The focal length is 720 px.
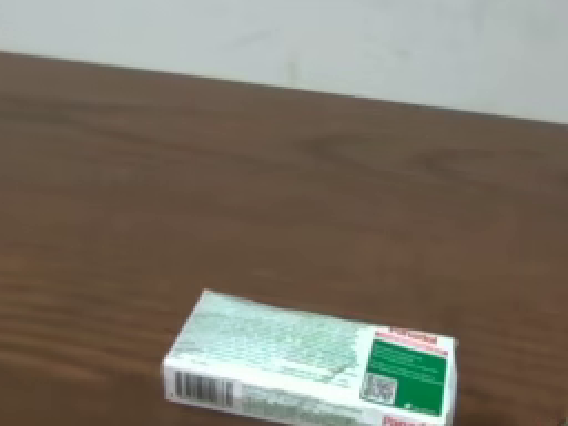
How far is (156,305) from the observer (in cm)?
37.8

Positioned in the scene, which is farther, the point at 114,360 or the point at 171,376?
the point at 114,360

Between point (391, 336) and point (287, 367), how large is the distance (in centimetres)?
5.0

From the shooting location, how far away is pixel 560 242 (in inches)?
17.68

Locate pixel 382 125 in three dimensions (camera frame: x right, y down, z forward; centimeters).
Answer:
(8.1, -7.1, 57.8)

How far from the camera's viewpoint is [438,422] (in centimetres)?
28.7

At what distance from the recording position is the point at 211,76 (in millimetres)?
636

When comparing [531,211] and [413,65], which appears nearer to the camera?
[531,211]

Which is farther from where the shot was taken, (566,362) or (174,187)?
(174,187)

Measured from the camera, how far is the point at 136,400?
32.2cm

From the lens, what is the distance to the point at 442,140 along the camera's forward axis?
0.561 m

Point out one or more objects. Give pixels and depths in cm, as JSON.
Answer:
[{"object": "green-and-white box", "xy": [309, 367], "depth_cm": 30.5}]

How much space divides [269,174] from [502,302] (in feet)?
0.610

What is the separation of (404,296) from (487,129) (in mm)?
243

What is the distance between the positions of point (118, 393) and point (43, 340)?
0.052 meters

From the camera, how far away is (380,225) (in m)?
0.453

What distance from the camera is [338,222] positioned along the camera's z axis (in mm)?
452

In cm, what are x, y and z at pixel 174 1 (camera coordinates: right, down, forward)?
(-8.8, -17.3, 60.3)
